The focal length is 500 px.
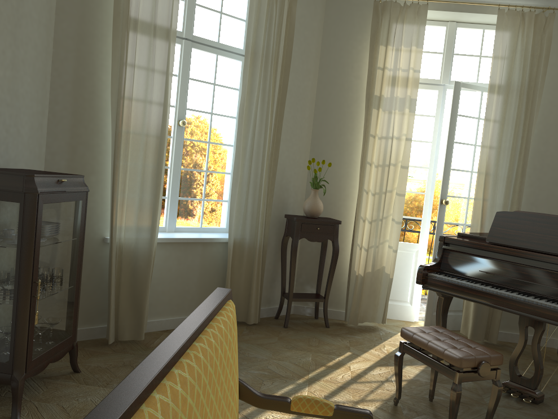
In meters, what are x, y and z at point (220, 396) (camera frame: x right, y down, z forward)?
(-0.17, 0.53, 1.43)

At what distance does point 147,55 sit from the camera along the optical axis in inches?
159

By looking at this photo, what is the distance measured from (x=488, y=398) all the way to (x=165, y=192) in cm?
327

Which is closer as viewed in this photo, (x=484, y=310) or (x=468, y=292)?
(x=468, y=292)

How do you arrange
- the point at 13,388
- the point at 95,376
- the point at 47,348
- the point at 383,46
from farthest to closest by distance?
the point at 383,46 → the point at 95,376 → the point at 47,348 → the point at 13,388

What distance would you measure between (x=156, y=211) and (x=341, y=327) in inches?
92.9

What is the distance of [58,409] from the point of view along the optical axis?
299 cm

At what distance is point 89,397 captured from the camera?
3.17 meters

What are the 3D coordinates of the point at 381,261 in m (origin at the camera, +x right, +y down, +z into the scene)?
(1.10, 0.56, 5.38)

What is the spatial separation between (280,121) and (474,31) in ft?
8.12

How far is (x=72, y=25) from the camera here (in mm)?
3808

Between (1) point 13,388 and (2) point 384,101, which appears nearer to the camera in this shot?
(1) point 13,388

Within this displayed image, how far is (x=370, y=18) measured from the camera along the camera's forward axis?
17.5 feet

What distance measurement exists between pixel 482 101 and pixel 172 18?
3.37m

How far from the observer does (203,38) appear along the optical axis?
4.84m

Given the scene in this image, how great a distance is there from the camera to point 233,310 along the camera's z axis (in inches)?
68.3

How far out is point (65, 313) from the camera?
3268 mm

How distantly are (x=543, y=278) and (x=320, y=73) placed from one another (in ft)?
10.0

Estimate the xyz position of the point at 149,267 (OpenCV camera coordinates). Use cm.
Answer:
(-107, 48, 413)

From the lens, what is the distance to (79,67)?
12.7 ft

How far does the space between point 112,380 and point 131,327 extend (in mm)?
758

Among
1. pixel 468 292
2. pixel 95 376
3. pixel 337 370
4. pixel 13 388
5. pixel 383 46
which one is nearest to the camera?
pixel 13 388
